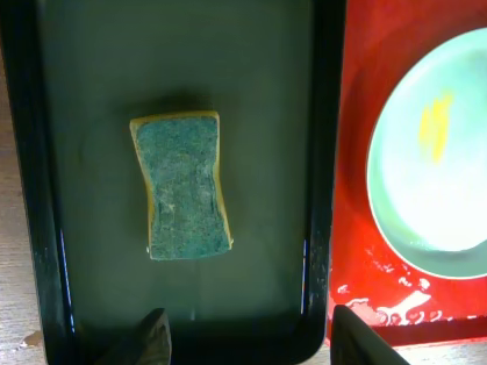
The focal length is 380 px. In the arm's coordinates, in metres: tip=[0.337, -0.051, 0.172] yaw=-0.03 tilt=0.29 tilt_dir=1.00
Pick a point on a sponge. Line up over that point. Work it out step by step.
Sponge: pixel (176, 138)
Where the gripper would land: (215, 195)
Gap right in the picture ≈ -0.024 m
Gap up in the picture ≈ 0.036 m
Picture right, in the arm's axes = (cos(yaw), sin(yaw)) = (cos(-0.03), sin(-0.03)) = (1.000, -0.030)
Picture up, in the arm's axes = (-sin(yaw), cos(yaw)) = (0.030, 1.000)
Move = gap right · picture right + gap up · picture up = -0.024 · (1.000, -0.030) + 0.036 · (0.030, 1.000) = (-0.023, 0.037) m
Target = tip + move = (0.337, -0.051) + (-0.023, 0.037) = (0.314, -0.014) m
Distance to move = √((-0.023)² + 0.037²) = 0.044 m
Lined up before the move (within 0.02 m)? 0.044 ≥ 0.02, so no
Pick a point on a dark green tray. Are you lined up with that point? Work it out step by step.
Dark green tray: pixel (124, 51)
Where the gripper would land: (215, 195)
Gap right in the picture ≈ -0.056 m
Gap up in the picture ≈ 0.089 m
Picture right, in the arm's axes = (cos(yaw), sin(yaw)) = (cos(-0.03), sin(-0.03)) = (1.000, -0.030)
Picture up, in the arm's axes = (-sin(yaw), cos(yaw)) = (0.030, 1.000)
Move = gap right · picture right + gap up · picture up = -0.056 · (1.000, -0.030) + 0.089 · (0.030, 1.000) = (-0.053, 0.091) m
Target = tip + move = (0.337, -0.051) + (-0.053, 0.091) = (0.284, 0.040) m
Distance to move = √((-0.053)² + 0.091²) = 0.105 m
Lined up (within 0.02 m)? 0.105 ≥ 0.02, so no
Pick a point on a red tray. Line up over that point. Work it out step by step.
Red tray: pixel (421, 308)
Where the gripper would land: (215, 195)
Gap right in the picture ≈ 0.176 m
Gap up in the picture ≈ -0.110 m
Picture right, in the arm's axes = (cos(yaw), sin(yaw)) = (cos(-0.03), sin(-0.03)) = (1.000, -0.030)
Picture up, in the arm's axes = (-sin(yaw), cos(yaw)) = (0.030, 1.000)
Move = gap right · picture right + gap up · picture up = 0.176 · (1.000, -0.030) + (-0.110) · (0.030, 1.000) = (0.173, -0.115) m
Target = tip + move = (0.337, -0.051) + (0.173, -0.115) = (0.510, -0.166) m
Distance to move = √(0.173² + (-0.115)²) = 0.208 m
Lined up before the move (within 0.02 m)? 0.208 ≥ 0.02, so no
